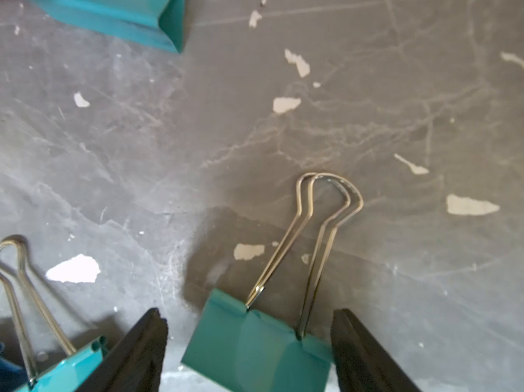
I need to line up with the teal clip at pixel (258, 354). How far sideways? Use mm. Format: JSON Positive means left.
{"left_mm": -5}
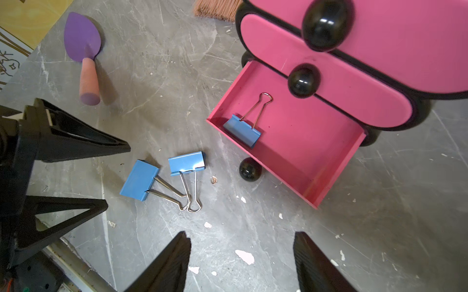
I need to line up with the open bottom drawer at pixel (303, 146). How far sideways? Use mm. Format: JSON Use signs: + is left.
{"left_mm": -91}
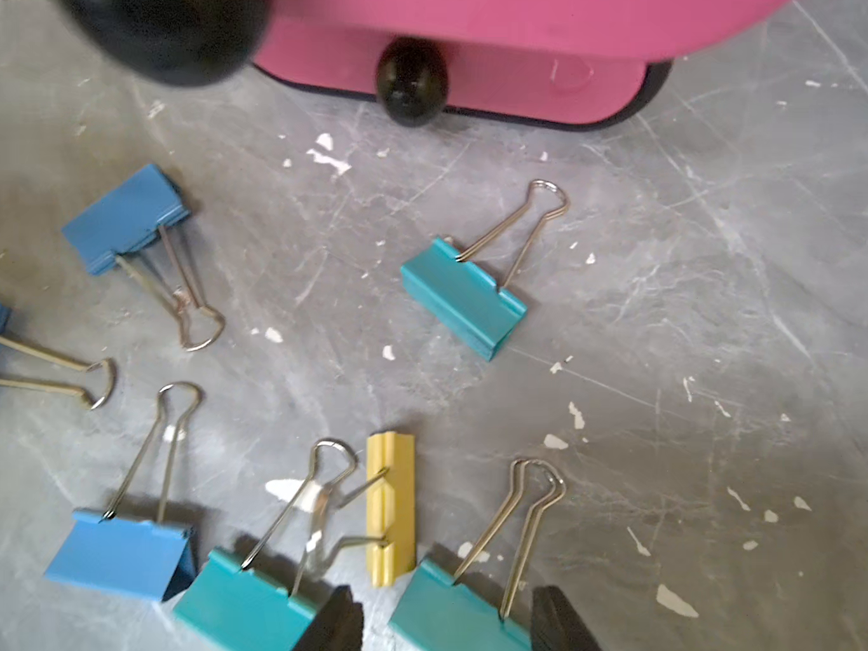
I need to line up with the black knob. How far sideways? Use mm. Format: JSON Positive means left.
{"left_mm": 38}
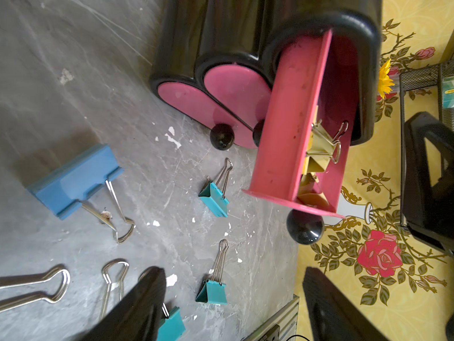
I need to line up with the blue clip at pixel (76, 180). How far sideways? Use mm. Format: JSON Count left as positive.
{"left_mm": 107}
